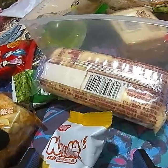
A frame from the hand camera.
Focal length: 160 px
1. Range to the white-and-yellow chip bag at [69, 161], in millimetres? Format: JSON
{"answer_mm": 95}
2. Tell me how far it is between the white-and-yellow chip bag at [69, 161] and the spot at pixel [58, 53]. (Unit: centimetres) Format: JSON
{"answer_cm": 9.0}
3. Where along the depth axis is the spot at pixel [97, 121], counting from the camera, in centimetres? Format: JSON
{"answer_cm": 10.8}
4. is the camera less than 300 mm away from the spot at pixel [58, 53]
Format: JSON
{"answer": true}
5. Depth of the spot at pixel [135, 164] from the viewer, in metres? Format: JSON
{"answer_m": 0.097}
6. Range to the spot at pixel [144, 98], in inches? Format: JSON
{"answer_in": 4.0}
